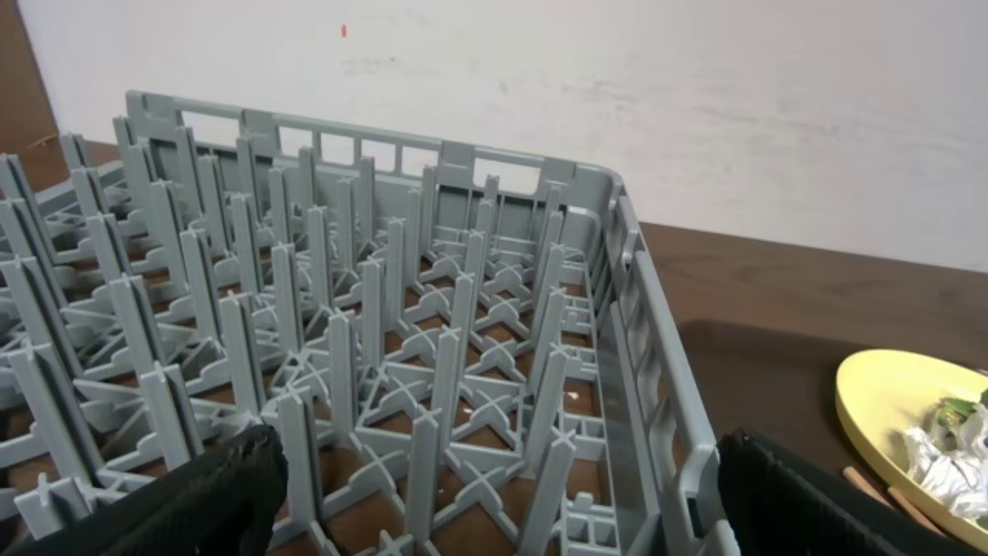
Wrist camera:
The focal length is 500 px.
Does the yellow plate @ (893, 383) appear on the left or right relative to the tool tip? right
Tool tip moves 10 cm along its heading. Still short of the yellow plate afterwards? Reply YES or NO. YES
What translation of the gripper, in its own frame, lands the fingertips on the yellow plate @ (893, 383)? right: 31.0 cm, down: 17.4 cm, forward: 24.4 cm
